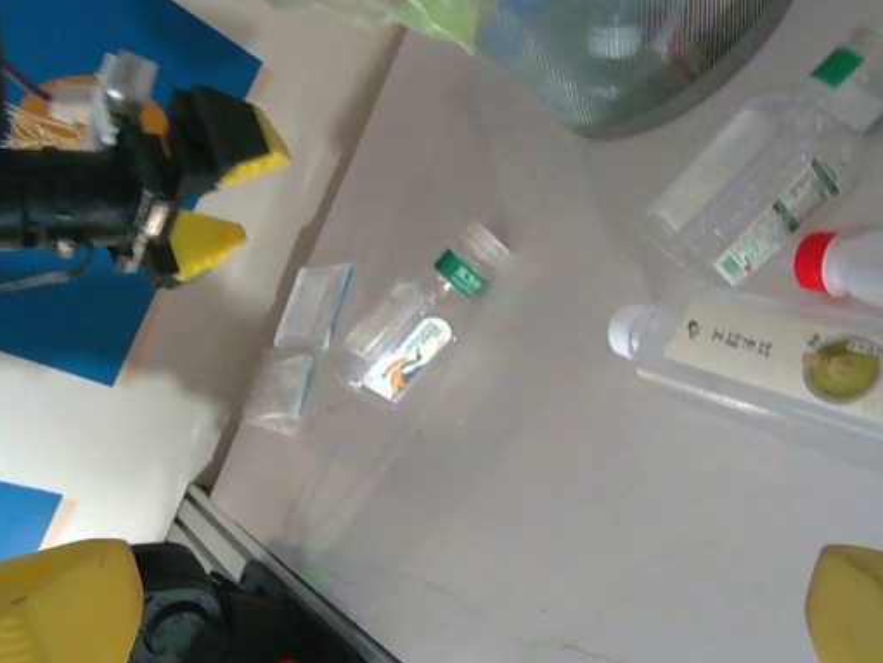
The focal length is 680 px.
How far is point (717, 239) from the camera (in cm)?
34.6
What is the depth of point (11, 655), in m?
0.07
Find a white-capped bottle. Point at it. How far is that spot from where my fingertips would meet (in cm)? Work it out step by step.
Where the fingertips would meet: pixel (473, 575), depth ~ 9.4 cm
White-capped bottle: pixel (785, 158), depth ~ 33.5 cm
Forward = object depth - fingertip depth = 33.5 - 9.4 = 24.1 cm
Right of the fingertips ~ 15.8 cm
Down from the fingertips ~ -12.0 cm
Straight-line distance = sqrt(forward**2 + right**2 + down**2) = sqrt(24.1**2 + 15.8**2 + (-12.0)**2) = 31.2 cm
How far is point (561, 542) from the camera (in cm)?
40.0
